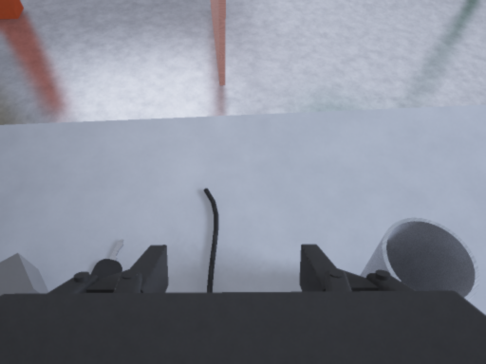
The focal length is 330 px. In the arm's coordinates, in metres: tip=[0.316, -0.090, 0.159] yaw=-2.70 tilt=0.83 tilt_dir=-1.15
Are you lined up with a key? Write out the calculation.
Key: at (109, 264)
Spot straight below the gripper: (228, 345)
Gap right in the picture ~ -0.117 m
Gap up in the picture ~ 0.073 m
Picture right, in the arm's axes = (cos(yaw), sin(yaw)) = (cos(-2.70), sin(-2.70)) = (-0.904, -0.427)
Picture up, in the arm's axes = (-sin(yaw), cos(yaw)) = (0.427, -0.904)
Move = gap right * picture right + gap up * picture up = -0.117 * (-0.904, -0.427) + 0.073 * (0.427, -0.904) = (0.137, -0.016) m
New position = tip + move = (0.316, -0.090) + (0.137, -0.016) = (0.453, -0.106) m
Distance to move = sqrt(0.137**2 + (-0.016)**2) = 0.138 m
Lined up (within 0.02 m)? 0.138 >= 0.02, so no
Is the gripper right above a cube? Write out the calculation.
Cube: at (20, 277)
Spot straight below the gripper: (228, 345)
Gap right in the picture ~ -0.175 m
Gap up in the picture ~ 0.046 m
Picture right, in the arm's axes = (cos(yaw), sin(yaw)) = (cos(-2.70), sin(-2.70)) = (-0.904, -0.427)
Picture up, in the arm's axes = (-sin(yaw), cos(yaw)) = (0.427, -0.904)
Move = gap right * picture right + gap up * picture up = -0.175 * (-0.904, -0.427) + 0.046 * (0.427, -0.904) = (0.178, 0.033) m
New position = tip + move = (0.316, -0.090) + (0.178, 0.033) = (0.494, -0.057) m
Distance to move = sqrt(0.178**2 + 0.033**2) = 0.181 m
Lined up (within 0.02 m)? 0.181 >= 0.02, so no
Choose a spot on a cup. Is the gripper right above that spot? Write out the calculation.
Cup: at (426, 258)
Spot straight below the gripper: (228, 345)
Gap right in the picture ~ 0.162 m
Gap up in the picture ~ 0.054 m
Picture right, in the arm's axes = (cos(yaw), sin(yaw)) = (cos(-2.70), sin(-2.70)) = (-0.904, -0.427)
Picture up, in the arm's axes = (-sin(yaw), cos(yaw)) = (0.427, -0.904)
Move = gap right * picture right + gap up * picture up = 0.162 * (-0.904, -0.427) + 0.054 * (0.427, -0.904) = (-0.123, -0.118) m
New position = tip + move = (0.316, -0.090) + (-0.123, -0.118) = (0.193, -0.208) m
Distance to move = sqrt((-0.123)**2 + (-0.118)**2) = 0.170 m
Lined up (within 0.02 m)? 0.170 >= 0.02, so no
